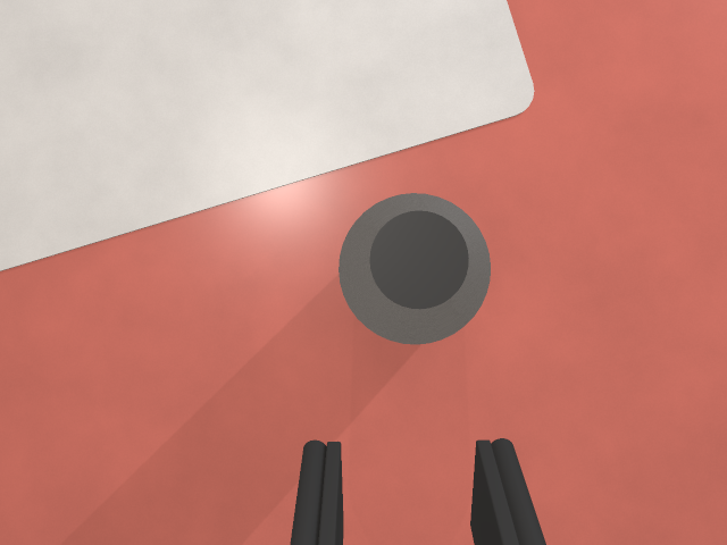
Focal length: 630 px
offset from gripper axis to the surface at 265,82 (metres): left by 0.061 / up by 0.026
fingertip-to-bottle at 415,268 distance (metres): 0.102
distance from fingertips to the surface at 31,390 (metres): 0.315
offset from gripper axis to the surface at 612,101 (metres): right by 0.126 / up by 0.017
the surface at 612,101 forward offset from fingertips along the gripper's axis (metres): 0.273
